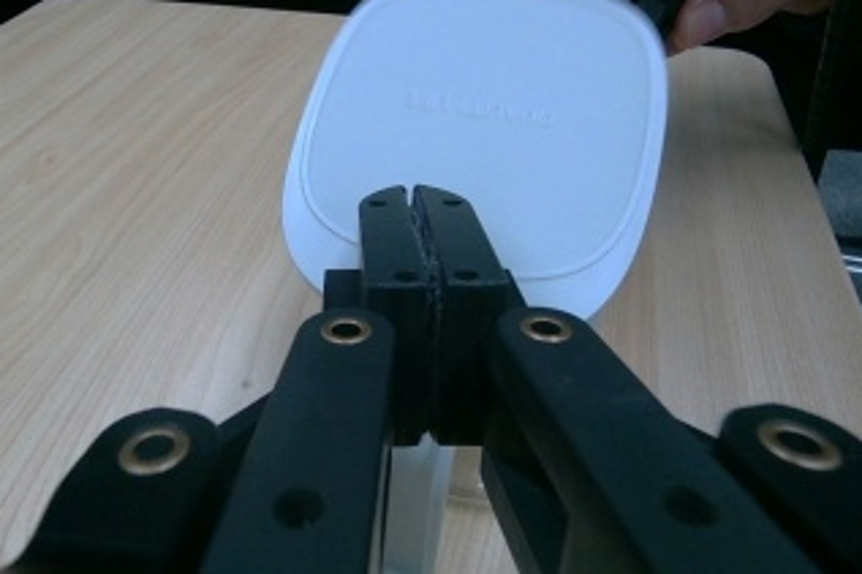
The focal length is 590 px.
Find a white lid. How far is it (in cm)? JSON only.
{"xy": [488, 93], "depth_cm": 15.6}
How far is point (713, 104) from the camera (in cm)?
37.6
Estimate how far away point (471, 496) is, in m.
0.198
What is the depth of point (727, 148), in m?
0.341
